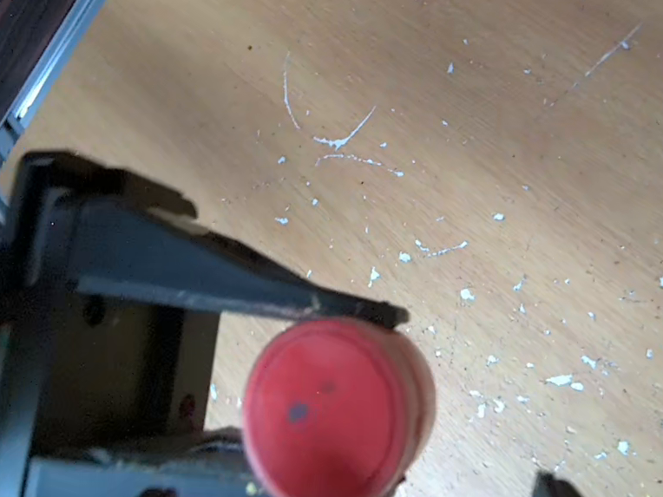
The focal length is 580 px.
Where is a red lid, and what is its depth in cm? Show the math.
Position in the image: (325, 408)
Endpoints: (243, 416), (409, 416)
Size in pixels = 409 - 243 = 166 px
Physical size ≈ 3.1 cm
Depth = focal length * physical size / size in pixels = 580 * 3.1 / 166 = 10.8 cm
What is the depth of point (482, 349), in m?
0.372
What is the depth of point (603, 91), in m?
0.369
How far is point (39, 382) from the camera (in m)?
0.134
